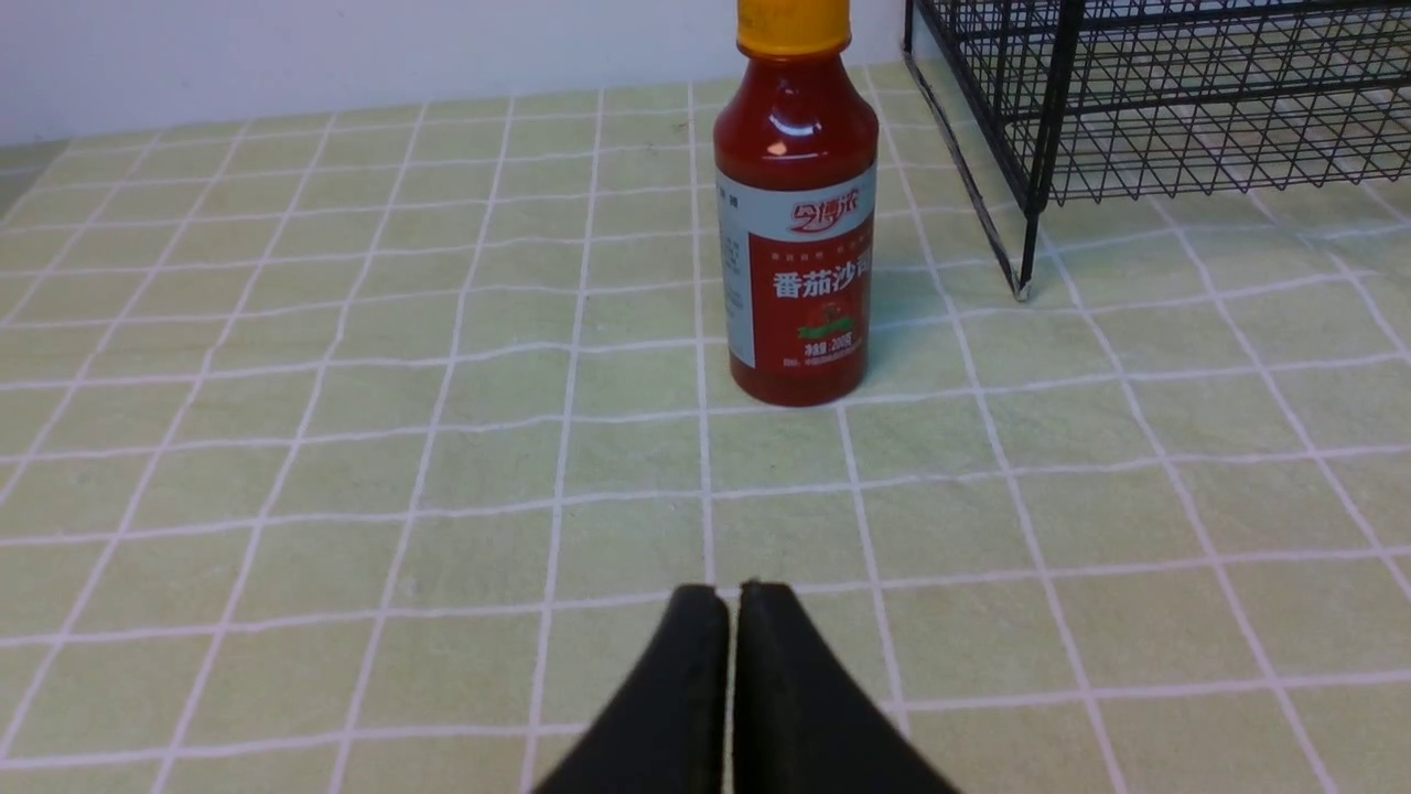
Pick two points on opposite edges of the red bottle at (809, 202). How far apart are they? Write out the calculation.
True span ~ 4.9 cm
Edges: (719, 202), (874, 202)
Span in pixels = 874 - 719 = 155 px
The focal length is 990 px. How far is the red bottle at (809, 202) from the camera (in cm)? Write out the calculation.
Depth = focal length * true span / span in pixels = 990 * 4.9 / 155 = 31.3 cm
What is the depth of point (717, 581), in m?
0.296
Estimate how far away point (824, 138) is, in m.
0.292
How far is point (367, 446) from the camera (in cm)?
35.0
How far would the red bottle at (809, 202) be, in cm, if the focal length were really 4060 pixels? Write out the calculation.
Depth = focal length * true span / span in pixels = 4060 * 4.9 / 155 = 128.3 cm
